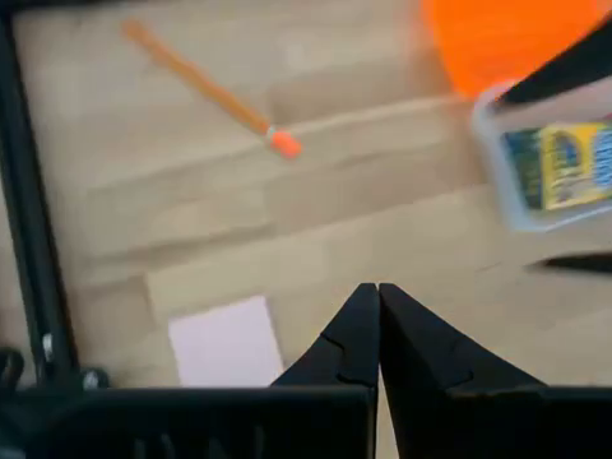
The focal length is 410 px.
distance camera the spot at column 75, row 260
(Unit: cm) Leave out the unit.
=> 33.2
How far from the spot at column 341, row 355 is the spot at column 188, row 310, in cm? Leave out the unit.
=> 28.7
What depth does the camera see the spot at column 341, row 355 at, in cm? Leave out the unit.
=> 6.6
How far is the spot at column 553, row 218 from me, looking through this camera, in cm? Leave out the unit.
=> 35.1
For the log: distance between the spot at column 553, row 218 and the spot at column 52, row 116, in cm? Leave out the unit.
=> 43.5
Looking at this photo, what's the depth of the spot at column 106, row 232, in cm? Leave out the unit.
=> 33.8
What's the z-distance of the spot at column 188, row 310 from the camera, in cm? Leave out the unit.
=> 33.2
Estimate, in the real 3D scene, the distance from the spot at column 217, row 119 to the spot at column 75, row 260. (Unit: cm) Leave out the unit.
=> 16.1
